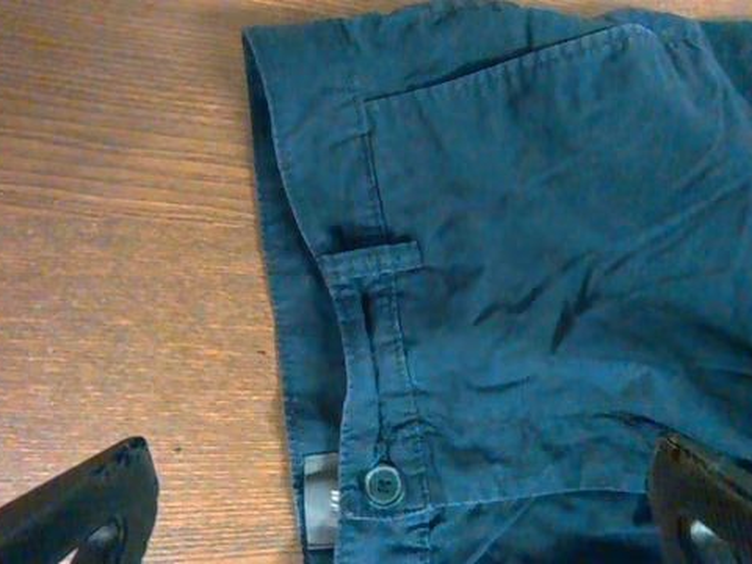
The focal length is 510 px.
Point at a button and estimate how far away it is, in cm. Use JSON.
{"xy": [384, 488], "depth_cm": 21.3}
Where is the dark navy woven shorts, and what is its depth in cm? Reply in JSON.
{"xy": [583, 201], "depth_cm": 25.0}
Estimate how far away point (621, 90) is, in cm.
24.8
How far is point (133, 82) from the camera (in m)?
0.221
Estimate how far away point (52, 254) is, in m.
0.210
